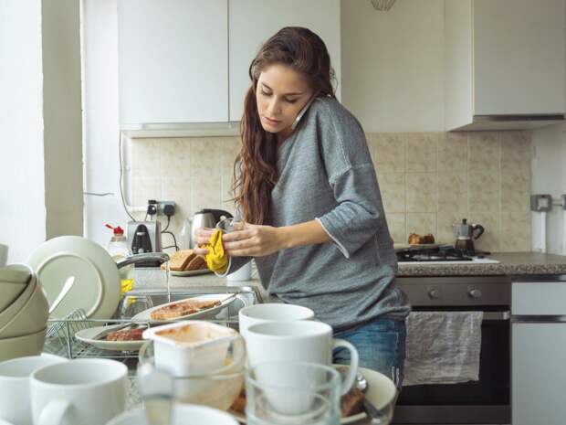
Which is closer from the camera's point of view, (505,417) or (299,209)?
(299,209)

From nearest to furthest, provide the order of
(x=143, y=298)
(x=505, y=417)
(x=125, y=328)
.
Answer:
(x=125, y=328) → (x=143, y=298) → (x=505, y=417)

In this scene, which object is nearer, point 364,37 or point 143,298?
point 143,298

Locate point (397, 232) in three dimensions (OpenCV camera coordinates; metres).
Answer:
(0.59, 0.10, 2.75)

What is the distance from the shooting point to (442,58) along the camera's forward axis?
2.77 meters

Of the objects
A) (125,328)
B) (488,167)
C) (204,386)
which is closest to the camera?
(204,386)

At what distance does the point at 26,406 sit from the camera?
1.54ft

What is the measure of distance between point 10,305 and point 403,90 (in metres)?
2.50

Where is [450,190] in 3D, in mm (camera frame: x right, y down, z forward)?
(866, -113, 2744)

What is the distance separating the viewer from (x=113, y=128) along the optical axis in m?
2.81

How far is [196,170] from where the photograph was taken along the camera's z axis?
2760 mm

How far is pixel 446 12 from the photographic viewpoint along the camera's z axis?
2723 mm

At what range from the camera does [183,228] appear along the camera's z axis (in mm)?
2746

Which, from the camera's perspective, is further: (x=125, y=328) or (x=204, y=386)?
(x=125, y=328)

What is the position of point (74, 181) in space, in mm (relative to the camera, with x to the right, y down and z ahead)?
(-617, -92, 1571)

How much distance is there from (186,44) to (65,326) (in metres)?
1.81

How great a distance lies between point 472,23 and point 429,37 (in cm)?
40

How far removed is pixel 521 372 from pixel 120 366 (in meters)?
2.06

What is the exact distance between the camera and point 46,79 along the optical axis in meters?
1.35

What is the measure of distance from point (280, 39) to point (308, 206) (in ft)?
1.23

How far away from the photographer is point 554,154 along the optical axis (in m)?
2.67

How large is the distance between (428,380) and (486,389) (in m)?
0.25

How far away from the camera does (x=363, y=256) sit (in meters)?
1.15
